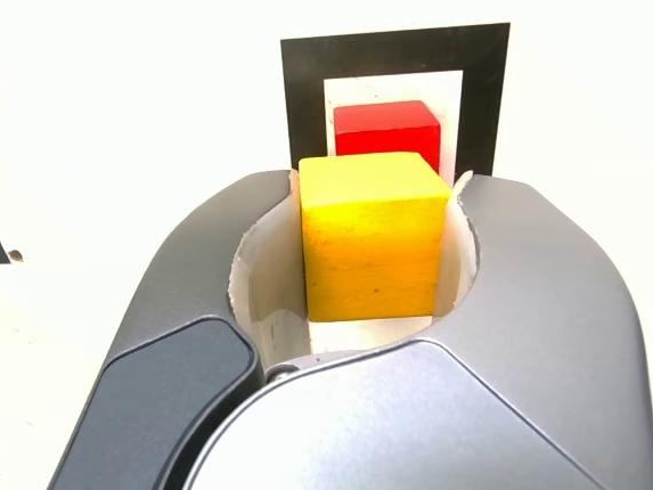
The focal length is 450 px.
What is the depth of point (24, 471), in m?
0.35
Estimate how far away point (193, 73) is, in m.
0.20
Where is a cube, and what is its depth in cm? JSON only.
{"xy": [405, 125], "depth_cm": 17.0}
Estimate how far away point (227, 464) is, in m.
0.05
